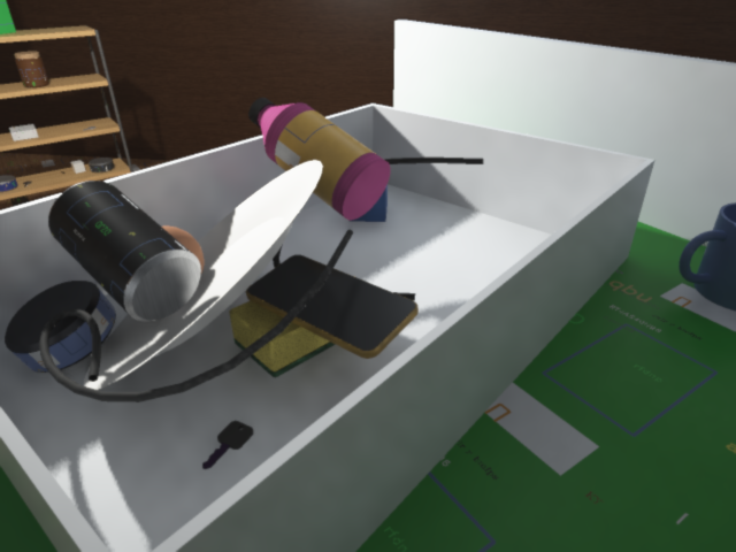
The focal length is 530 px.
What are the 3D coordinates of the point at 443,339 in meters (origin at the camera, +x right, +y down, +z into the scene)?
(0.045, 0.038, 0.316)

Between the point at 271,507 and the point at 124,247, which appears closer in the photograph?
the point at 271,507

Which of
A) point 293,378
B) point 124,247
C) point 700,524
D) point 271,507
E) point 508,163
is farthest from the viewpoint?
point 508,163

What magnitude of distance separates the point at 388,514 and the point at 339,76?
2.677m

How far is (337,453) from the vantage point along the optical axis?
0.266 m

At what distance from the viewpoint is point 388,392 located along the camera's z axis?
285 millimetres

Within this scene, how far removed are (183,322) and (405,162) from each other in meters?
0.304

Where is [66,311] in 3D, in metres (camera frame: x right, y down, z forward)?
(-0.254, 0.030, 0.446)

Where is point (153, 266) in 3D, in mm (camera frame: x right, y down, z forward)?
(-156, -7, 386)

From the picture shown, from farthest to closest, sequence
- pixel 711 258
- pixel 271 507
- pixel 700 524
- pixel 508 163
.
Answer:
pixel 508 163, pixel 711 258, pixel 700 524, pixel 271 507

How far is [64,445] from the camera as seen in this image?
0.392m

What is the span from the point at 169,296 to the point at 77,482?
0.143m

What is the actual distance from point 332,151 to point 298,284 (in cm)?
13.7

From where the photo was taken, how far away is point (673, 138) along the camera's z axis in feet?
2.114

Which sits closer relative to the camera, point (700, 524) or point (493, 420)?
point (700, 524)

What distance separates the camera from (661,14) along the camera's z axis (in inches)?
93.52

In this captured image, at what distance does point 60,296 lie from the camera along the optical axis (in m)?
0.476

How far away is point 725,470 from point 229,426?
0.357 meters

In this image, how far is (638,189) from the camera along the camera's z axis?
1.829 feet

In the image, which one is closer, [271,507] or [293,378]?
[271,507]

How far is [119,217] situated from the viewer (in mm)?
412

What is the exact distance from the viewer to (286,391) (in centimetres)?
43.8

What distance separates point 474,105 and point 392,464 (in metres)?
0.722
